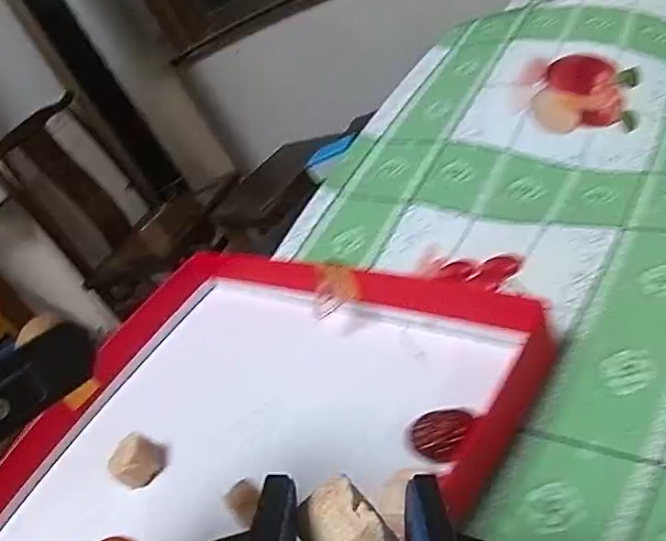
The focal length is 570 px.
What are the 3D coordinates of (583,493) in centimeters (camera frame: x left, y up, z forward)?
(-8.7, -7.5, 17.0)

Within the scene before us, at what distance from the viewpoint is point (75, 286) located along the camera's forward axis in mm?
1926

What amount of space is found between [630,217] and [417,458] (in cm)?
17.8

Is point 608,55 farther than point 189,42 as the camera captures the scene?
No

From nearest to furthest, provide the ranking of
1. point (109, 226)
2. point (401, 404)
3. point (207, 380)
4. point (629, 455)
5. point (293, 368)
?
point (629, 455)
point (401, 404)
point (293, 368)
point (207, 380)
point (109, 226)

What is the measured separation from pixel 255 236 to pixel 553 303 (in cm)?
135.2

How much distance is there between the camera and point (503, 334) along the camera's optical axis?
9.23 inches

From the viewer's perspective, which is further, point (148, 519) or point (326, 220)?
point (326, 220)

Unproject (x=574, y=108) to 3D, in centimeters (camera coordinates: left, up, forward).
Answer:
(-16.5, 11.7, 35.7)

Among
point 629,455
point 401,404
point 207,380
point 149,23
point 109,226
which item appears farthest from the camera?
point 149,23

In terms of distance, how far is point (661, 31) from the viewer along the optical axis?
37.2 cm

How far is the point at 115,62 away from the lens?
1.658m

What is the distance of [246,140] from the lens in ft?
6.964

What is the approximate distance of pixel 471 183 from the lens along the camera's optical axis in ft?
1.158

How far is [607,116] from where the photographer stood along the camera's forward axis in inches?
13.59

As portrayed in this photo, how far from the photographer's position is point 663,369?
19.3 centimetres

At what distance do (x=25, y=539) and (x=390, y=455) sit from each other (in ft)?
0.761

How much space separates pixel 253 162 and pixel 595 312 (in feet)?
6.683

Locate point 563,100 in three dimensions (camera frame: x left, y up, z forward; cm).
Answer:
(-16.0, 12.5, 36.4)

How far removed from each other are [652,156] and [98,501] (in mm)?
385

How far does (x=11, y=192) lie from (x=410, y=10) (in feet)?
4.085

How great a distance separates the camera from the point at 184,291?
1.268 feet

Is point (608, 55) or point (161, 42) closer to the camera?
point (608, 55)
